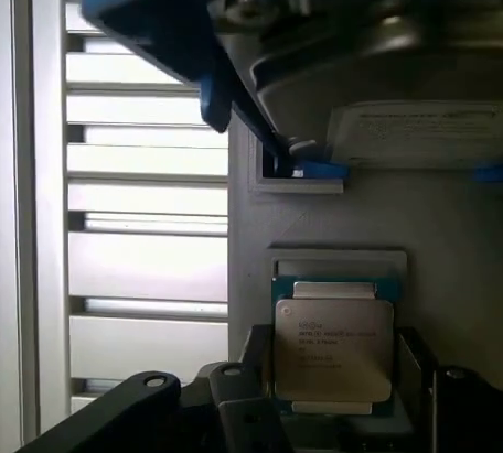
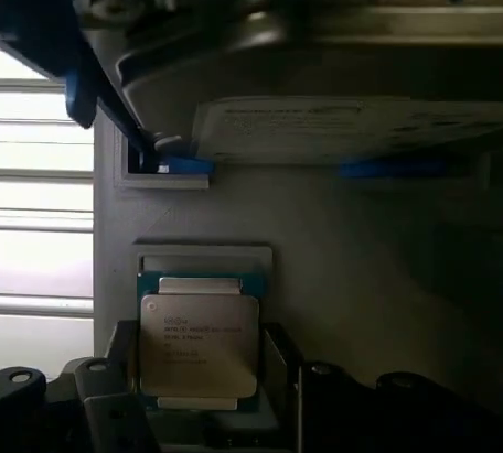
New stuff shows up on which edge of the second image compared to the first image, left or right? right
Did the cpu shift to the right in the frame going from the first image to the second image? no
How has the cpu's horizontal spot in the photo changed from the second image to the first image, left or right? right
